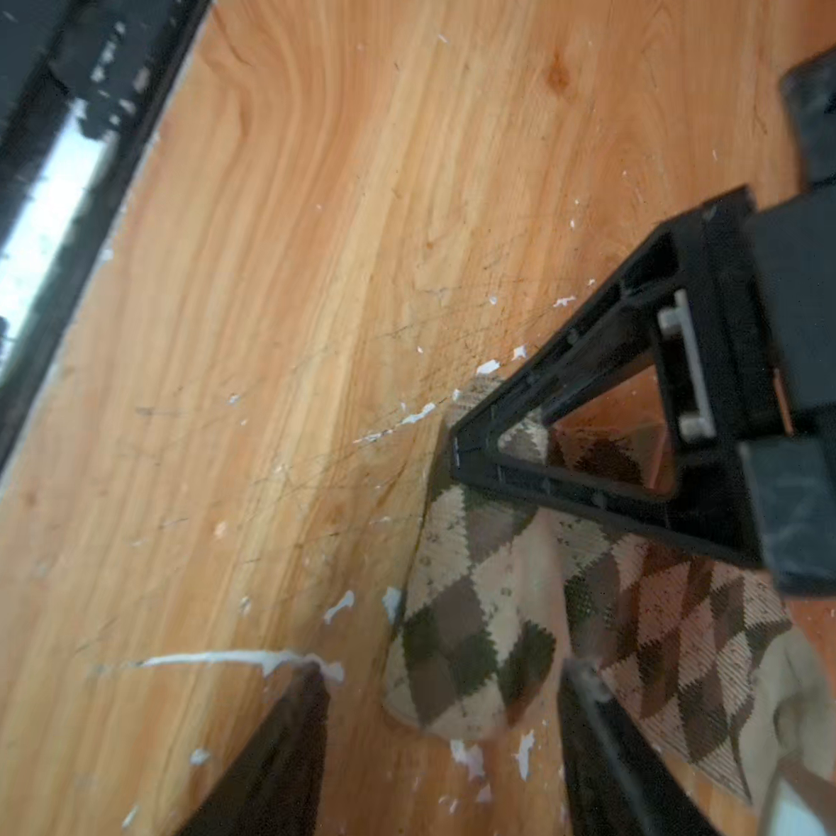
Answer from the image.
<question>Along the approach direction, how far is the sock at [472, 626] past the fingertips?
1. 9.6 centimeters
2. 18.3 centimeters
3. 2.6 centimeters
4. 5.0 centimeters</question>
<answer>3. 2.6 centimeters</answer>
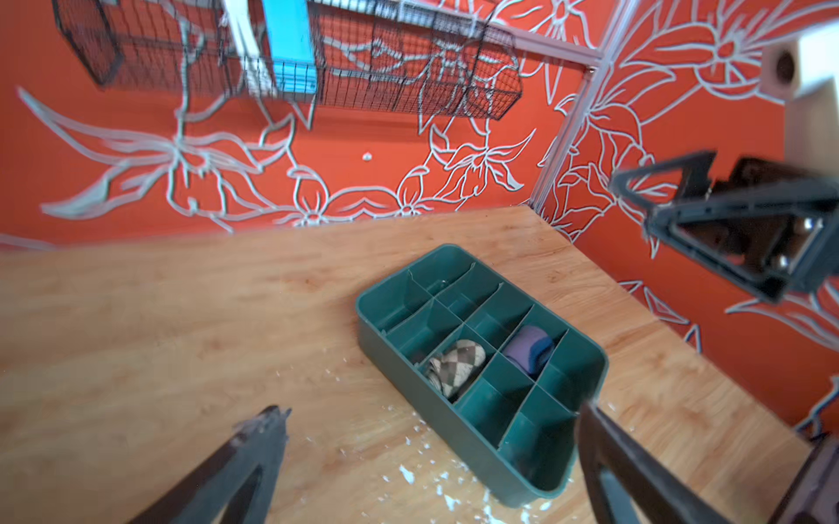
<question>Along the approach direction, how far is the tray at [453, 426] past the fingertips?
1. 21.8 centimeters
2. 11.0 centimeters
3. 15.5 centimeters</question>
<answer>3. 15.5 centimeters</answer>
